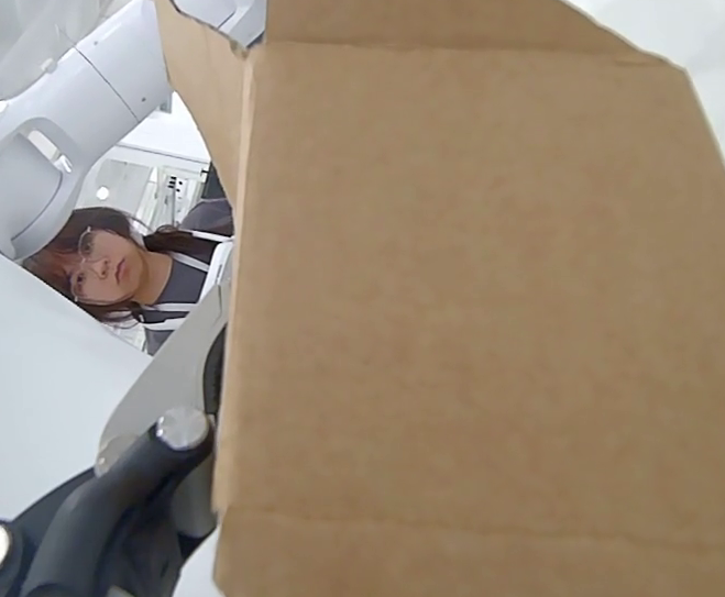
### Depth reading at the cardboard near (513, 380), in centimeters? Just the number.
6.8

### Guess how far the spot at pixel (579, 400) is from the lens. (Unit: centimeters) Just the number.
6.8

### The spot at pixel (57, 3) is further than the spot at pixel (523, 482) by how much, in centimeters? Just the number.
512.7

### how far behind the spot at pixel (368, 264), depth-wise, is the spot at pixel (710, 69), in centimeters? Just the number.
28.8

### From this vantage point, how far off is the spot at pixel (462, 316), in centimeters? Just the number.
7.1

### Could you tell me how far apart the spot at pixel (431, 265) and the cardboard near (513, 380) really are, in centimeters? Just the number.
1.8

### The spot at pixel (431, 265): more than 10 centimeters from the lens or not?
no

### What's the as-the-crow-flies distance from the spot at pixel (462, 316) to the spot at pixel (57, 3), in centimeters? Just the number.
699.2

